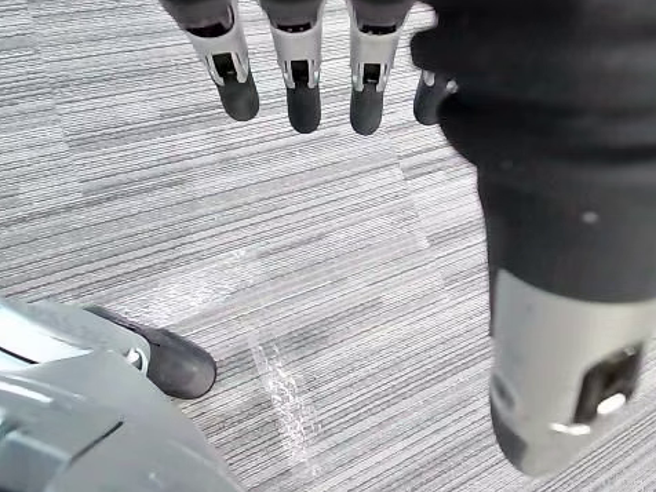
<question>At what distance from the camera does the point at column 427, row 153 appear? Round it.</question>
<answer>Around 64 centimeters.</answer>
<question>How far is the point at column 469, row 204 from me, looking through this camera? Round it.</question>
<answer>Estimated at 66 centimeters.</answer>
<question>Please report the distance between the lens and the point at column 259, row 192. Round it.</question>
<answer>It's roughly 57 centimeters from the lens.</answer>
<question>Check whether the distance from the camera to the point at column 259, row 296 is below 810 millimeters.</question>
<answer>yes</answer>
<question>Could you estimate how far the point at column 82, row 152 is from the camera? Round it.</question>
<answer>53 centimeters or so.</answer>
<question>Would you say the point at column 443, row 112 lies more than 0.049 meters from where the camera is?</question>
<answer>yes</answer>
